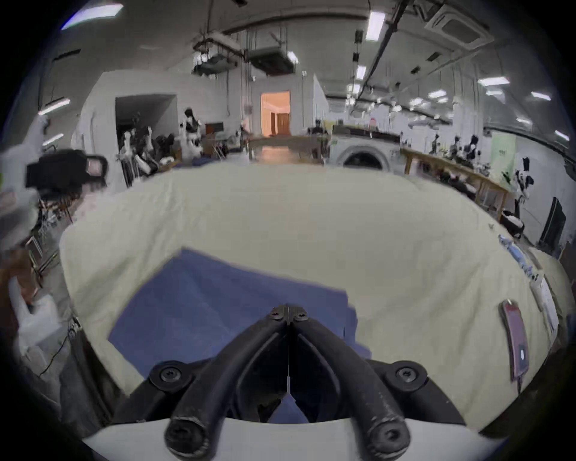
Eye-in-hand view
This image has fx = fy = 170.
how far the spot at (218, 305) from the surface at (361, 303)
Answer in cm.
I'd say 17 cm.
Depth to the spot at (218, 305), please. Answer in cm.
Roughly 18 cm.
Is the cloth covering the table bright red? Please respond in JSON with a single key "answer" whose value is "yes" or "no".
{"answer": "no"}
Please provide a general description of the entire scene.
The photo shows a large indoor workspace with bright ceiling lights, exposed overhead pipes and various equipment in the background. In the foreground, a dark gripper is positioned over a table with a pale covering, on which a dark blue piece of fabric lies. Several small items rest along the right side of the table.
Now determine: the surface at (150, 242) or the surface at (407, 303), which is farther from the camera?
The surface at (150, 242) is further away.
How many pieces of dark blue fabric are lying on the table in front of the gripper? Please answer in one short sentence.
There is one piece of dark blue fabric on the table.
